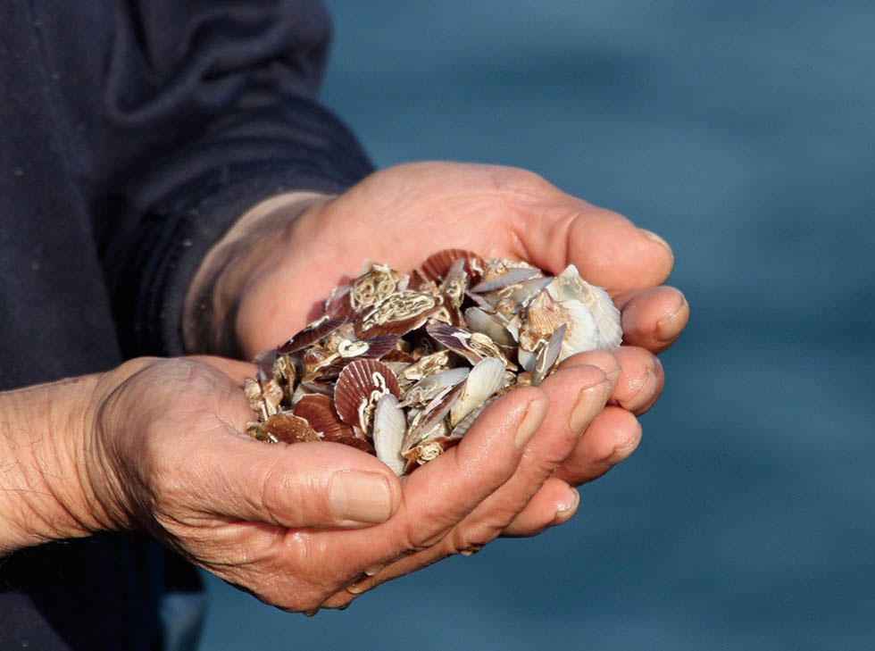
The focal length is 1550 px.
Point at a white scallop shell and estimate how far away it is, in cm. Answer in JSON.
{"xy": [592, 303], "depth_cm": 52.2}
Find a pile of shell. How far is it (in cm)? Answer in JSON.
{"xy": [425, 354], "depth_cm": 53.4}
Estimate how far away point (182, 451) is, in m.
0.45
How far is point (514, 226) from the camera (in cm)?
57.4
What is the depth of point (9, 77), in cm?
55.7
